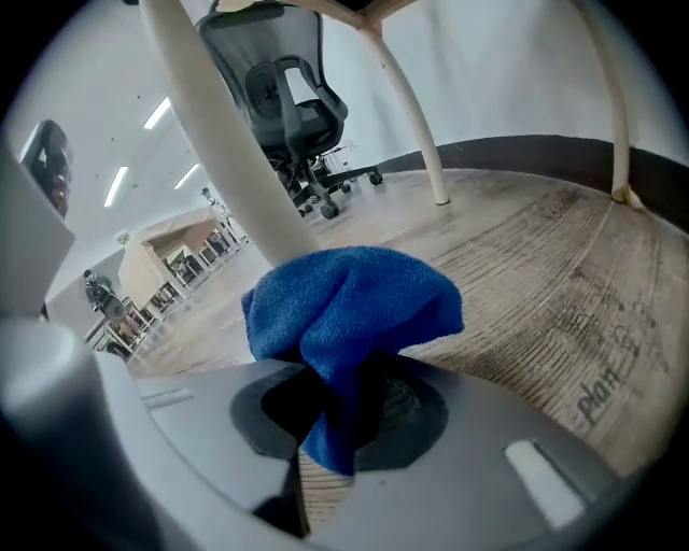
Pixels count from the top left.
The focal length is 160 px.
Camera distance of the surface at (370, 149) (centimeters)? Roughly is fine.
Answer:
approx. 103cm
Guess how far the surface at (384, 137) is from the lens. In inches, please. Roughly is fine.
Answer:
approx. 30in
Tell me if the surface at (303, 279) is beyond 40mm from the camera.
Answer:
yes
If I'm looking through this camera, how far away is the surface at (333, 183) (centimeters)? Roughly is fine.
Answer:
approx. 79cm
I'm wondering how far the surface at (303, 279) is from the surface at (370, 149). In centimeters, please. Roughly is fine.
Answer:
approx. 133cm
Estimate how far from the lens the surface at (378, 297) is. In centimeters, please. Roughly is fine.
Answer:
approx. 8cm
